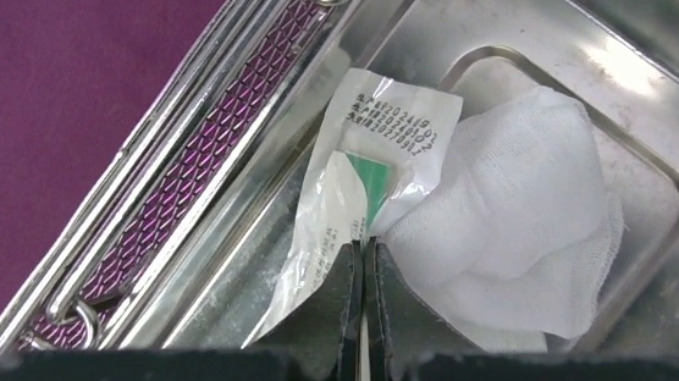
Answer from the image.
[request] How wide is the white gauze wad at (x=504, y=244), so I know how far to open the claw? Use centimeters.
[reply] around 6.4 centimeters
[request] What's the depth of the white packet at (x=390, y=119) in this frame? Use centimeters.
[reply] around 16.0 centimeters
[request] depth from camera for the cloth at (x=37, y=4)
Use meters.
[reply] around 0.195 meters
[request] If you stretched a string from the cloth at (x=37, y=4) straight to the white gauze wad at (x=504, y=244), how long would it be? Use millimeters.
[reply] around 190 millimeters
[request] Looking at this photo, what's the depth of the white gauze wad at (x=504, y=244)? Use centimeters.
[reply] around 16.2 centimeters
